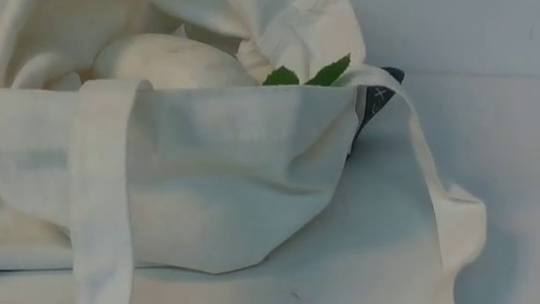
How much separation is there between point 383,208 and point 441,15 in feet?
0.546

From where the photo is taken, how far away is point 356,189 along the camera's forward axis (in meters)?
0.456

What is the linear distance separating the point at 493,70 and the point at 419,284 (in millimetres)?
229

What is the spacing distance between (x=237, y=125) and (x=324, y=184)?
5.3 cm

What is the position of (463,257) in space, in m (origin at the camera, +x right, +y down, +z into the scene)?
(0.084, 0.046, 0.384)

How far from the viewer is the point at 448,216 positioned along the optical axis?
0.413m

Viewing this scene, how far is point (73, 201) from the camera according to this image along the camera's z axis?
1.026 ft

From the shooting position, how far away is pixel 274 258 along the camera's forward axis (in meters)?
0.403

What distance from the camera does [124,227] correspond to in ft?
1.011

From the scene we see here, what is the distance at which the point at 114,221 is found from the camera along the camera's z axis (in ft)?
1.015

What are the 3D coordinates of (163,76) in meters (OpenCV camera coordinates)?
(-0.053, -0.037, 0.439)

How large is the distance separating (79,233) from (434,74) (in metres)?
0.328

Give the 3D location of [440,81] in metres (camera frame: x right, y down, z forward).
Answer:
(0.108, -0.045, 0.569)

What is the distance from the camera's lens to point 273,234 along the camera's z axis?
392 millimetres

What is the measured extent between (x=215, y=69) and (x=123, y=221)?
0.142m

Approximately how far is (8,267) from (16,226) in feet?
0.069

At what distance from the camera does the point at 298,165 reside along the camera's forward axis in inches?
15.01

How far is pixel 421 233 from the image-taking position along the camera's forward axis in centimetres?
42.3
